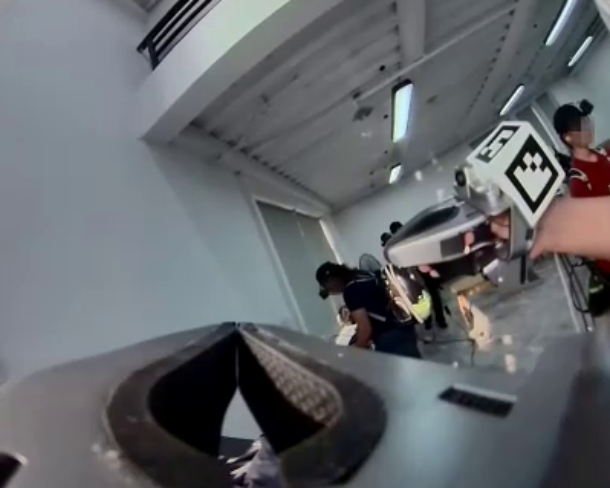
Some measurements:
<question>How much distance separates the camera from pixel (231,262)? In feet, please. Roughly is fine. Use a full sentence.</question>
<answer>The depth of pixel (231,262) is 5 feet.</answer>
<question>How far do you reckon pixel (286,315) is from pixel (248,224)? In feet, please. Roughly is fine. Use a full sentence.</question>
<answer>As the crow flies, pixel (286,315) to pixel (248,224) is 3 feet.</answer>
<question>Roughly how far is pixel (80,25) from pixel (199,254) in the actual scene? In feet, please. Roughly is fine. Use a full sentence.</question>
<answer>A straight line from pixel (80,25) to pixel (199,254) would be 7 feet long.</answer>
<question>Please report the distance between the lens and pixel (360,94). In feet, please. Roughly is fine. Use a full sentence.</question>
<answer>Pixel (360,94) is at a depth of 7 feet.</answer>
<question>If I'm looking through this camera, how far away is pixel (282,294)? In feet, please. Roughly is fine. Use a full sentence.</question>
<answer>The distance between the lens and pixel (282,294) is 6 feet.</answer>
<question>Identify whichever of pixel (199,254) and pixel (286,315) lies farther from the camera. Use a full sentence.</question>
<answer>Between pixel (199,254) and pixel (286,315), the greater distance from the camera belongs to pixel (286,315).</answer>
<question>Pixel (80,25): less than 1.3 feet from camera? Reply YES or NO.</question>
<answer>NO</answer>
